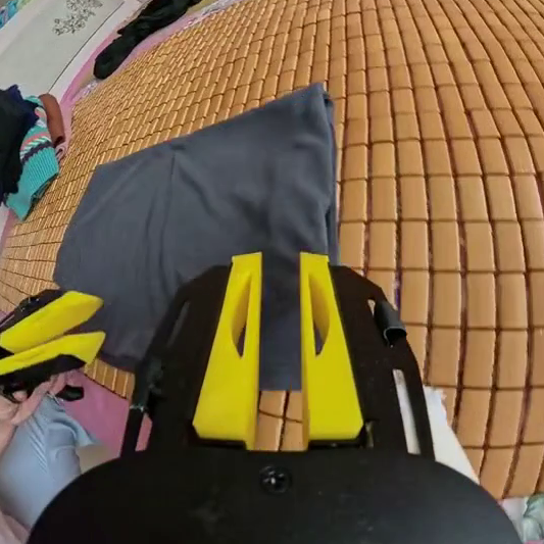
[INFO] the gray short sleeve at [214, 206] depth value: 28.5 cm.
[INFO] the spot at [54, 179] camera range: 62.5 cm.
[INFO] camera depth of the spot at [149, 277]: 29.8 cm.
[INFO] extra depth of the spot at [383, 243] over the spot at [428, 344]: 3.1 cm.
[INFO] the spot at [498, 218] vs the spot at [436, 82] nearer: The spot at [498, 218].
